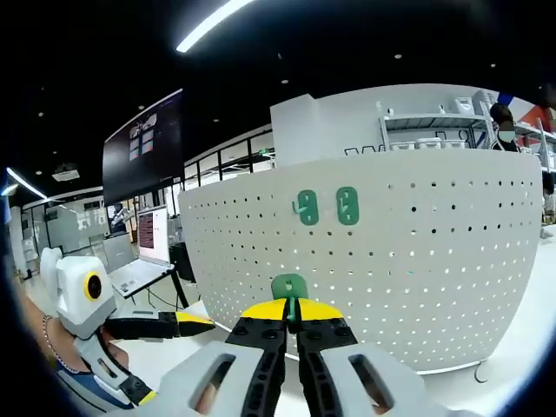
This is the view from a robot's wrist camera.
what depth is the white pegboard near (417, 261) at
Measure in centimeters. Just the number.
17.3
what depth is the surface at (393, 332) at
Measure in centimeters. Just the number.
19.5
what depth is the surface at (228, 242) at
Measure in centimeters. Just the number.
32.2
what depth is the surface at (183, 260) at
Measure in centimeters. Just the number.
216.8
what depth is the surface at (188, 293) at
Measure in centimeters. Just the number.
184.1
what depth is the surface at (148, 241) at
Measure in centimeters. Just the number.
65.0
